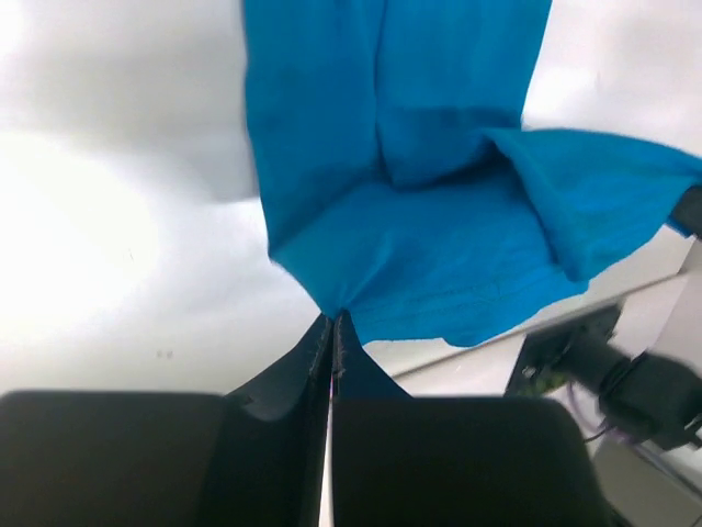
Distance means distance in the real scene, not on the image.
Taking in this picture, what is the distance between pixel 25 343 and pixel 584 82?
0.40 metres

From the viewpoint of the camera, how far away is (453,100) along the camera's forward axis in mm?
264

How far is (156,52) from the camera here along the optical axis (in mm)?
178

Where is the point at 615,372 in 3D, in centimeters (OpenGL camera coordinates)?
(28.4, -11.3, -45.8)

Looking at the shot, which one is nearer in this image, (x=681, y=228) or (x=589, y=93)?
(x=681, y=228)

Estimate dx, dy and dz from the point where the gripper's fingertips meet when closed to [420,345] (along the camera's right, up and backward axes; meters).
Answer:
(0.066, -0.050, -0.220)

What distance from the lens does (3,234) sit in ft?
0.59

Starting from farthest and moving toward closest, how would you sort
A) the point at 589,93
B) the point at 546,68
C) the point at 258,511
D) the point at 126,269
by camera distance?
the point at 589,93 > the point at 546,68 > the point at 126,269 > the point at 258,511

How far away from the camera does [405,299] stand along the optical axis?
164 millimetres

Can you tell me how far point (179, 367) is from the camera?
25.3cm

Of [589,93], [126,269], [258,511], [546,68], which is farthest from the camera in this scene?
[589,93]

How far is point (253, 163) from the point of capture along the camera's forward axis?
8.73 inches

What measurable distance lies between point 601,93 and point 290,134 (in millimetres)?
275

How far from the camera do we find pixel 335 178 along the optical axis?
244mm

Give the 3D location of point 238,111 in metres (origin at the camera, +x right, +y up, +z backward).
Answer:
(-0.054, 0.075, -0.206)

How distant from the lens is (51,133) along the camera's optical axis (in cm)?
17.2

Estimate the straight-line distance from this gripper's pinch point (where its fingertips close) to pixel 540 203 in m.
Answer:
0.10

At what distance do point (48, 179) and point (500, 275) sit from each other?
192mm

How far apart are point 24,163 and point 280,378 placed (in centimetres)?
15.9

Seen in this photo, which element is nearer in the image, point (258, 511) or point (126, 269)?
point (258, 511)

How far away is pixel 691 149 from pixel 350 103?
45.1 centimetres

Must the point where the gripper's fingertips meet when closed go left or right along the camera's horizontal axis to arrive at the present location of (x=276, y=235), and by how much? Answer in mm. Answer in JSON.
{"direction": "left", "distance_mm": 35}

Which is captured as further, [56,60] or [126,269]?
[126,269]

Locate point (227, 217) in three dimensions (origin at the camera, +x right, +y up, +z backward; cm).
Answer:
(-6.5, 2.6, -22.8)

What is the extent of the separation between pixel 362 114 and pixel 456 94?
68 millimetres

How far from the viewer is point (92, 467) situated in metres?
0.03

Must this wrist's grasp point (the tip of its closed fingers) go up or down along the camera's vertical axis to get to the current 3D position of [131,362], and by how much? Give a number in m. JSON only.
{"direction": "down", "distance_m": 0.036}
